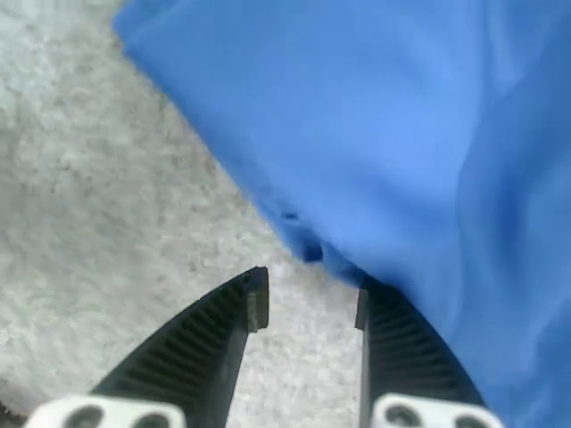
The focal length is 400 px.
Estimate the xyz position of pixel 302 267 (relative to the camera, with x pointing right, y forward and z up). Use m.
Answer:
(0.003, 0.143, -0.019)

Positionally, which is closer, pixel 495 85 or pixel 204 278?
pixel 495 85

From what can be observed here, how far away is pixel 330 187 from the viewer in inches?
4.91

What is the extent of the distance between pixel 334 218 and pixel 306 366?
0.259 ft

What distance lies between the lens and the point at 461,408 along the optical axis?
0.247 ft

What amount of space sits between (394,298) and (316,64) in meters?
0.071

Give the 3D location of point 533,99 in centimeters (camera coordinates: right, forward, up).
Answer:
(6.3, 10.6, 3.0)

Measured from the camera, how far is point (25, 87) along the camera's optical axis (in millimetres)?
116

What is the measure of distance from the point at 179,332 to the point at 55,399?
0.519 ft

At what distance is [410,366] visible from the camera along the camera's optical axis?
90 millimetres

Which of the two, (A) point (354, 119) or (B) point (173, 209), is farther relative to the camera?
(B) point (173, 209)

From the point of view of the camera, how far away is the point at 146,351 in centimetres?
9.0

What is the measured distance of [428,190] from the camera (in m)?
0.122

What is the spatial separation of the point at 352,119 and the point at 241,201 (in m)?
0.044

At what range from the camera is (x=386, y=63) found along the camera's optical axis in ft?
0.342

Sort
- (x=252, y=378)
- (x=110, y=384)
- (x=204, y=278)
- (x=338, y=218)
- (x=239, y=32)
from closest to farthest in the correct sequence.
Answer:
(x=110, y=384)
(x=239, y=32)
(x=338, y=218)
(x=204, y=278)
(x=252, y=378)

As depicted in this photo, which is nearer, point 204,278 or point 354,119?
point 354,119

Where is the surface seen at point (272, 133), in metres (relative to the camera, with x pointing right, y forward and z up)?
(-0.006, 0.117, 0.024)

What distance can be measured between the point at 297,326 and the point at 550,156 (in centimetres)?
10.4

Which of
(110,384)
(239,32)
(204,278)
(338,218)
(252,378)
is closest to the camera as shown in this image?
(110,384)

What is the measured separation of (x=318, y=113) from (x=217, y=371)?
71mm

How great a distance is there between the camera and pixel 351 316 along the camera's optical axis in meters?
0.153

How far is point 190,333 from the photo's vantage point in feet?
0.319
